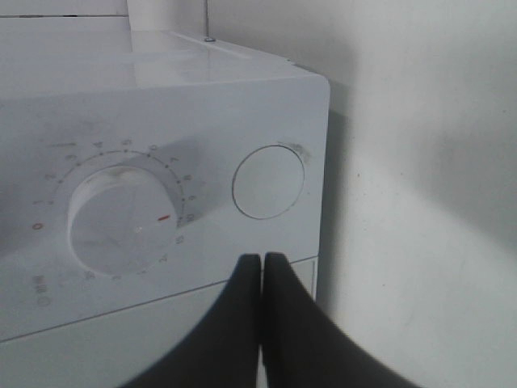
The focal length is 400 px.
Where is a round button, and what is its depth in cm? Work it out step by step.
Position in the image: (267, 182)
Opposite edges: (242, 212), (295, 151)
Size in the image = √((295 − 242)² + (212 − 151)²) = 81 px
Physical size ≈ 3.6 cm
Distance from the camera = focal length × physical size ÷ size in the image = 400 × 3.6 ÷ 81 = 17.8 cm
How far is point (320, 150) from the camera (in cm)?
18.7
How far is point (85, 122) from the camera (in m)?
0.143
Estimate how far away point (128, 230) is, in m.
0.144
